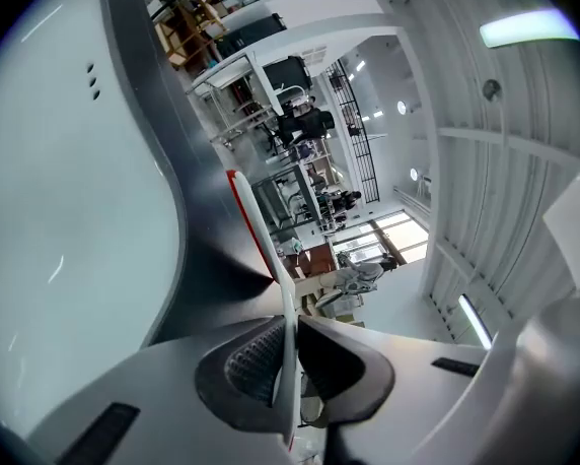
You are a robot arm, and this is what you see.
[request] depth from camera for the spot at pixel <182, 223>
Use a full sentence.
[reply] In this image, the depth of the spot at pixel <182, 223> is roughly 0.3 ft.
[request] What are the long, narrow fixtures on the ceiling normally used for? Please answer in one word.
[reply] Lighting
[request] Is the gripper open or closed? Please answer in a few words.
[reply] Closed on a thin item.
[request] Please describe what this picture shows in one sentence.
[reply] A tilted view shows a gripper with black fingers holding a thin white item with a red edge beside a dark surface and a smooth white area, with a large, cluttered indoor space in the background.
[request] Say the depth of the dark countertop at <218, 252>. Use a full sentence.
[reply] Relative to the camera, the dark countertop at <218, 252> sits at a depth of 0.4 ft.
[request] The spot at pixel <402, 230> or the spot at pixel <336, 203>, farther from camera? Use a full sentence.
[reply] Looking at the spot at pixel <402, 230> and the spot at pixel <336, 203>, the one further back is the spot at pixel <402, 230>.
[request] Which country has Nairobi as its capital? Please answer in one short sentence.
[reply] Nairobi is the capital of Kenya.
